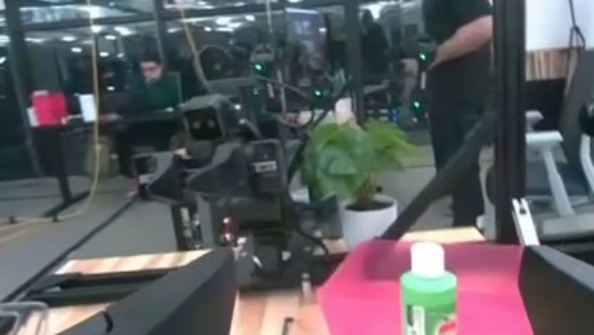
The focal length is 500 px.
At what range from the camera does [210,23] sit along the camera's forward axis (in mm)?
4484

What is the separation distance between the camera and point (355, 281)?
676 millimetres

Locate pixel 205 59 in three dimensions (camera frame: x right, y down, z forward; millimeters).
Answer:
(-789, -948, 4520)

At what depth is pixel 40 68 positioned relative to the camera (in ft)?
15.46

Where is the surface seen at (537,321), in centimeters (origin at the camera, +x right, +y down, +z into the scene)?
(4.9, 3.1, 9.6)

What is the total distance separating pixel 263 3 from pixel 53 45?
191.3 cm

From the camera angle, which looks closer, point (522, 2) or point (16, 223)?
point (522, 2)

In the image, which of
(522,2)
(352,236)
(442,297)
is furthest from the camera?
(352,236)

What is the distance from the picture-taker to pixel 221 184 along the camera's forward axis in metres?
0.56

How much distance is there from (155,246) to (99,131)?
1.56m

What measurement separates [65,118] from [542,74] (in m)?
4.33

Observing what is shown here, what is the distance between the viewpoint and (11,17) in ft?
15.19

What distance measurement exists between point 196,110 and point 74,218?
4.32 m

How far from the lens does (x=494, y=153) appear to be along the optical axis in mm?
708

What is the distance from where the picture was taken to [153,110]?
15.050ft

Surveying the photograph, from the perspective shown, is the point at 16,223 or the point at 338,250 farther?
the point at 16,223

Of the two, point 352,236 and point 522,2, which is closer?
point 522,2

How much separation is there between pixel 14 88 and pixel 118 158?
1.15 m

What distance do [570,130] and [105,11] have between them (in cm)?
394.0

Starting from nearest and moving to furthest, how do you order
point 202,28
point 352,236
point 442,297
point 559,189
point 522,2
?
point 442,297, point 522,2, point 352,236, point 559,189, point 202,28

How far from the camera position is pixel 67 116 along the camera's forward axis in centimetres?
456.2

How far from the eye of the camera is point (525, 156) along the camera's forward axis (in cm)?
70.0

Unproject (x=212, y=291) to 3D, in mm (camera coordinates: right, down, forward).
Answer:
(-15, 22, 90)
